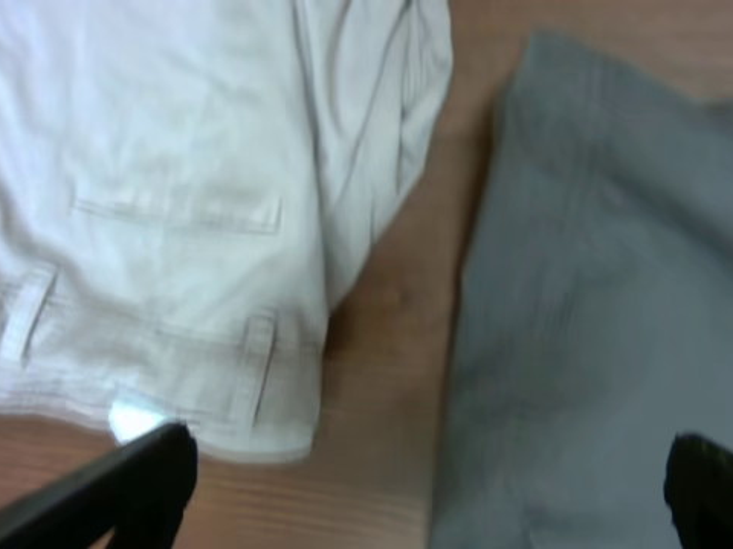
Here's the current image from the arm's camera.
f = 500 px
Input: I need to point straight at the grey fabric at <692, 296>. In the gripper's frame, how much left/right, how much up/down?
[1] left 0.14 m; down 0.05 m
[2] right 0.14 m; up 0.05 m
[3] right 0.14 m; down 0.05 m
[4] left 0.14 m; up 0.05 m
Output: [3] right 0.14 m; down 0.05 m
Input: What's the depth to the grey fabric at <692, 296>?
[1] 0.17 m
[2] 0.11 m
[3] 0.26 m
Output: [3] 0.26 m
